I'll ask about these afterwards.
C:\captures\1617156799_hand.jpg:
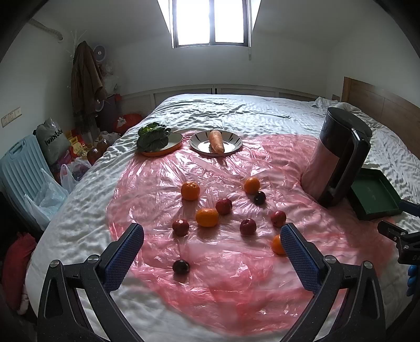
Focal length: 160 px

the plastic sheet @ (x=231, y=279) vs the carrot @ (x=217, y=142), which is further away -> The carrot.
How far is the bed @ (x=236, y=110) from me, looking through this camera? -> 932 millimetres.
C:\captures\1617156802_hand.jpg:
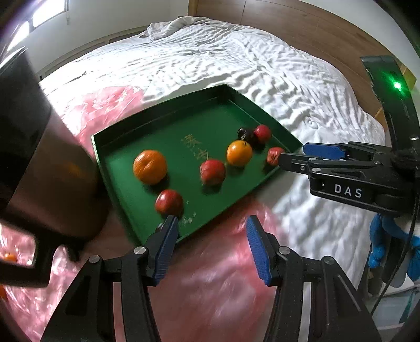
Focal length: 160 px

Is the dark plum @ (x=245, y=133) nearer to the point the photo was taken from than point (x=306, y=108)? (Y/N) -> Y.
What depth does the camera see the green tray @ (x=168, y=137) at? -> 264 millimetres.
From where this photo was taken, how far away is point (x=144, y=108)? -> 256 millimetres.
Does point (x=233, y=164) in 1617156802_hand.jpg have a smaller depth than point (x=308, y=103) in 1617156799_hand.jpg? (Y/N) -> Y.
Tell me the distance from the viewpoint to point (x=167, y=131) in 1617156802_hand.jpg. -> 271 millimetres.
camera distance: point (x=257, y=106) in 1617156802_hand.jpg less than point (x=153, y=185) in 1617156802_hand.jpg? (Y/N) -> N.
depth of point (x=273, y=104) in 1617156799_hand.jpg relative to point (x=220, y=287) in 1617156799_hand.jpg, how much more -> 964 millimetres.
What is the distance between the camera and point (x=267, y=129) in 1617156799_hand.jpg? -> 685 millimetres.
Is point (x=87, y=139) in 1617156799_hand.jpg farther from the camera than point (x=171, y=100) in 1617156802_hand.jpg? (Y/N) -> Y.
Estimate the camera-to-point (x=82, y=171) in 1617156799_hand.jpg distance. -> 1010 millimetres.
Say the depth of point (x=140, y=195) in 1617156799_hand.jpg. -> 364 millimetres.
